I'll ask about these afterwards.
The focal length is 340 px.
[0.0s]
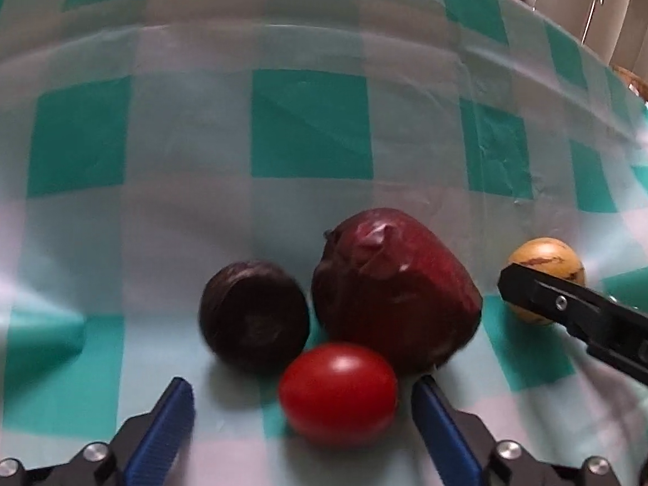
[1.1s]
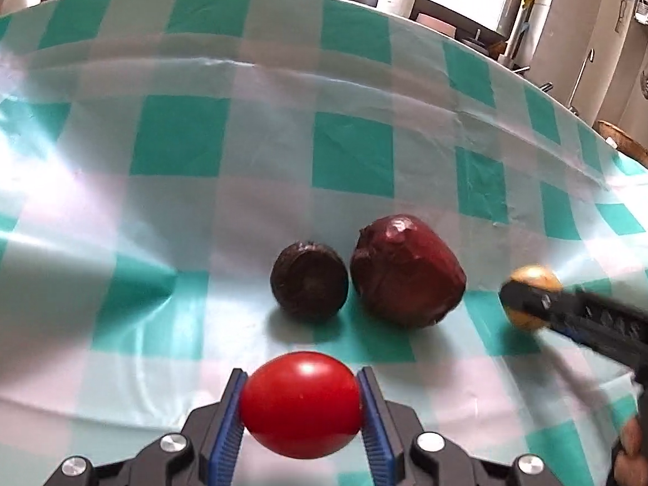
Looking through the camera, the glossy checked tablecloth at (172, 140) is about 185 mm away.
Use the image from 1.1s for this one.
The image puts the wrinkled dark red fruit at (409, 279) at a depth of 166 mm.
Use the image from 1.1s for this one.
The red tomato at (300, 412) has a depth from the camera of 93 mm.
